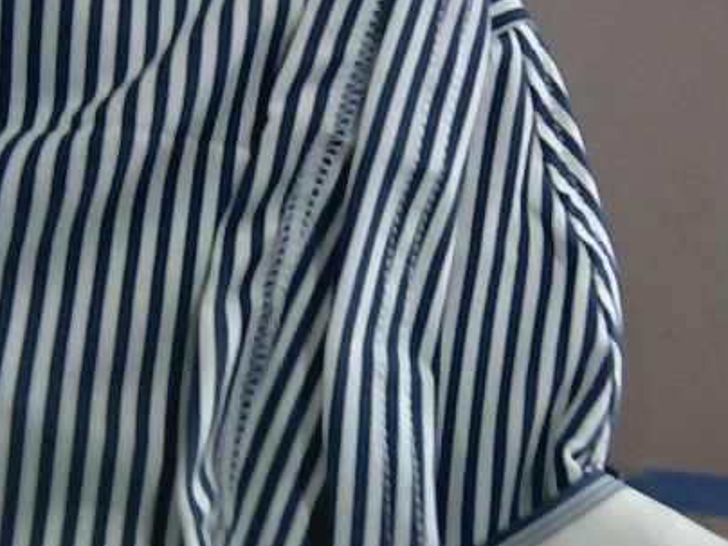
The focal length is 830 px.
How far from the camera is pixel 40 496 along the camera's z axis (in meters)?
0.169

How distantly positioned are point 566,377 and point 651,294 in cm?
3.6

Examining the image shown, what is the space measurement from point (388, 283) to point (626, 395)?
0.066 metres

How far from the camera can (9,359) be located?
0.555 feet

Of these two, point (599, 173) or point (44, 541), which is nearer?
point (44, 541)

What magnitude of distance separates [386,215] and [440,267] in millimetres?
18

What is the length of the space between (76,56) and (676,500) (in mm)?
172

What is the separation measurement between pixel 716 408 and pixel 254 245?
0.119 m

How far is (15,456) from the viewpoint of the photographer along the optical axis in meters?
0.167

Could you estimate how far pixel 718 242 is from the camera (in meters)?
0.216

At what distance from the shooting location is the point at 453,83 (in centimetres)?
19.1

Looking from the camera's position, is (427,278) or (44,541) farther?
(427,278)

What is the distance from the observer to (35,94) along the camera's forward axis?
17.9 cm

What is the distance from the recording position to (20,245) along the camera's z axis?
17.2 cm

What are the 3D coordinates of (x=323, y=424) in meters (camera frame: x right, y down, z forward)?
(-0.009, 0.032, 0.178)

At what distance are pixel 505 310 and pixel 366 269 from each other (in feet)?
0.117

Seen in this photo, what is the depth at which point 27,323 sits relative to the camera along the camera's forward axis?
6.79 inches

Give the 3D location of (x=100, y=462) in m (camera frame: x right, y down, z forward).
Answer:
(-0.055, 0.039, 0.171)

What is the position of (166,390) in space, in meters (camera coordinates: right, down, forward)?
(-0.042, 0.025, 0.178)

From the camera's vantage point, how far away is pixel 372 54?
0.617ft

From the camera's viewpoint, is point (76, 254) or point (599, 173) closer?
point (76, 254)

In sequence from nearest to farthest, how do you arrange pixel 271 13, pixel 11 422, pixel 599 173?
pixel 11 422 < pixel 271 13 < pixel 599 173

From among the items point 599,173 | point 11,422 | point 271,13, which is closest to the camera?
point 11,422
